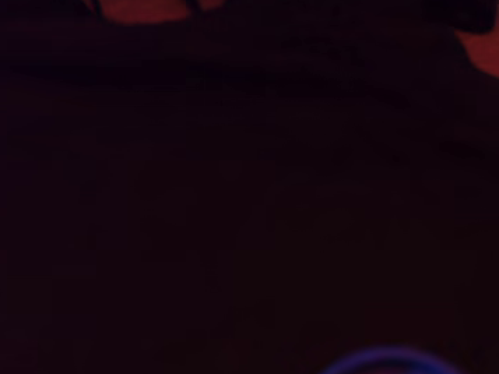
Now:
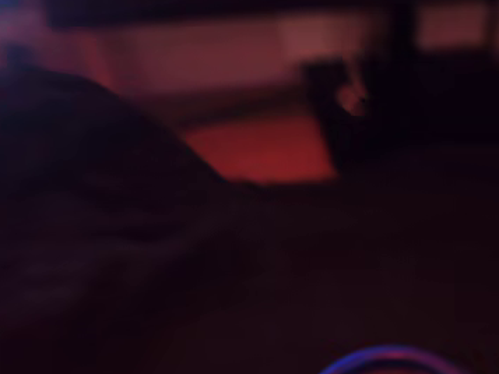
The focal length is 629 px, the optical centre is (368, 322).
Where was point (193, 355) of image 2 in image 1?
out of view
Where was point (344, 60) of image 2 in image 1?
out of view
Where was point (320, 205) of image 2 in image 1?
out of view
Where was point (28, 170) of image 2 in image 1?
out of view
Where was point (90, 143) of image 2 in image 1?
out of view
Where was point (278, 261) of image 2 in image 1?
out of view
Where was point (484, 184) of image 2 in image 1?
out of view
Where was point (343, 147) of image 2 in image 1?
out of view
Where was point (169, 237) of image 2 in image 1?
out of view
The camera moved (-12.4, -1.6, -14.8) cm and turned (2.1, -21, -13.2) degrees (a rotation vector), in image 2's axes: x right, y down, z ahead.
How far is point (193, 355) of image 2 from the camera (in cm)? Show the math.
Same point in image 1: out of view, so can't triangulate
Depth by eye ≈ 36.5 cm
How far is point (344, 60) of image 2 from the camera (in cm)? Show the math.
Same point in image 1: out of view, so can't triangulate
Depth by eye ≈ 60.5 cm
